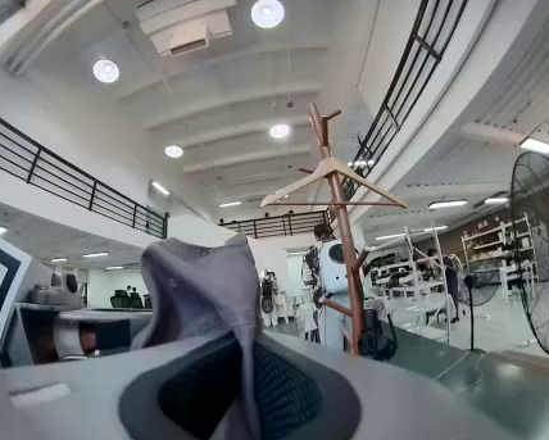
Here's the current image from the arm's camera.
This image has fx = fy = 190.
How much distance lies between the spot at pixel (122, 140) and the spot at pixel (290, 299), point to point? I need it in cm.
About 627.3 centimeters.
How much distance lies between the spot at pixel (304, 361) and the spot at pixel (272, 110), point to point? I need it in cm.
About 578.5 centimeters.
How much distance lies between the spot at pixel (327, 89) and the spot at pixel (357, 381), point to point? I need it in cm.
About 546.6 centimeters.
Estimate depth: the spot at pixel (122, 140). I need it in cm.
It's about 410.4 centimeters away.
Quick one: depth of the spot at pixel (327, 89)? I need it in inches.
The depth is 168.2 inches.
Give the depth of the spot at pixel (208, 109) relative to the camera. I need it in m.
I'd say 4.631 meters.
